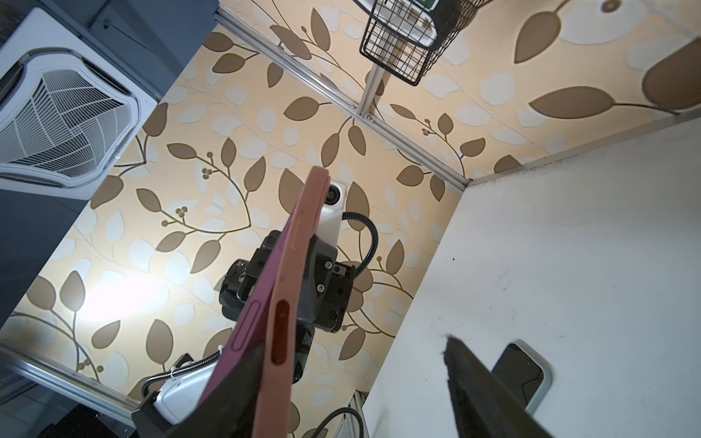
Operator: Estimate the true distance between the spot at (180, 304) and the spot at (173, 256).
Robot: 13.2 cm
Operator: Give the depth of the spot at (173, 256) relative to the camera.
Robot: 71.2 cm
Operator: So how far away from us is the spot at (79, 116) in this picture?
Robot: 165.0 cm
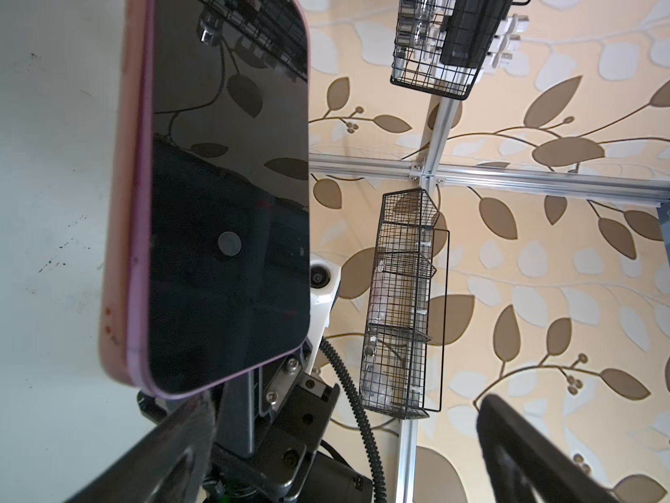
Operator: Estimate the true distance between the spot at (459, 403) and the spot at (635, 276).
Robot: 46.2 cm
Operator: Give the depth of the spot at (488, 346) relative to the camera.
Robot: 56.5 cm
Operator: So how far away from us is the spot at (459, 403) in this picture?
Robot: 54.1 cm
